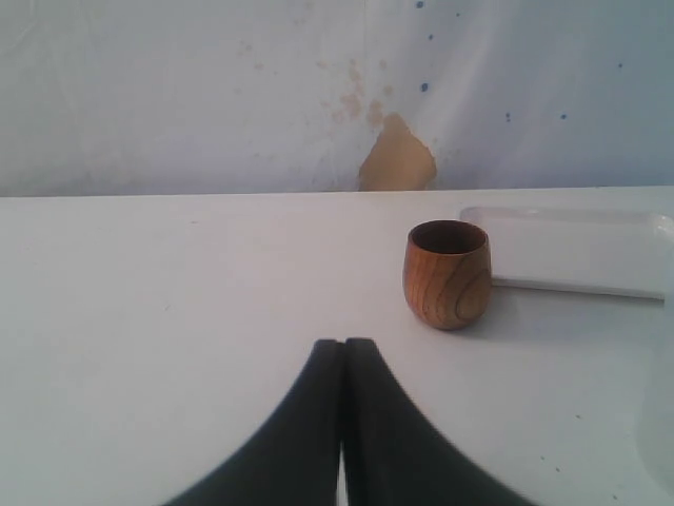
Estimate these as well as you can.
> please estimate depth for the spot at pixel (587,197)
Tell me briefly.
Looks like 68.7 centimetres.
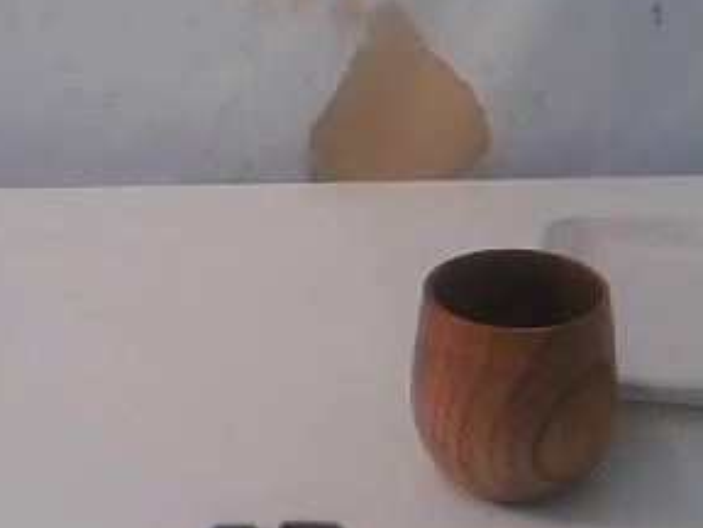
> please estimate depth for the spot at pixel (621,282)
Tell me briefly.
Looks like 61.1 centimetres.
